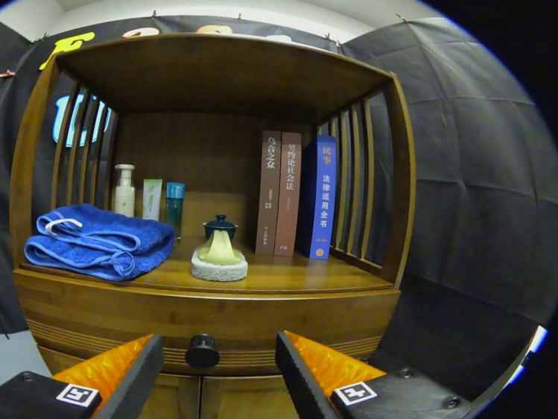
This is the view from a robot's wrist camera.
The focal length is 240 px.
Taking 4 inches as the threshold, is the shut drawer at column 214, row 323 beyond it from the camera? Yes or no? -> yes
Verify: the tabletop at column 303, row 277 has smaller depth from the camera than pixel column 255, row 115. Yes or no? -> yes
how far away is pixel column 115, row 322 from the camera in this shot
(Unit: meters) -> 0.201 meters or so.
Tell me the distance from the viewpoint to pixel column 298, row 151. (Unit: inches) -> I'd say 18.2 inches.
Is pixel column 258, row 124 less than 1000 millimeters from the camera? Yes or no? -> yes
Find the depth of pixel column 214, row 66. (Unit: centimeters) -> About 34.0 centimeters from the camera.
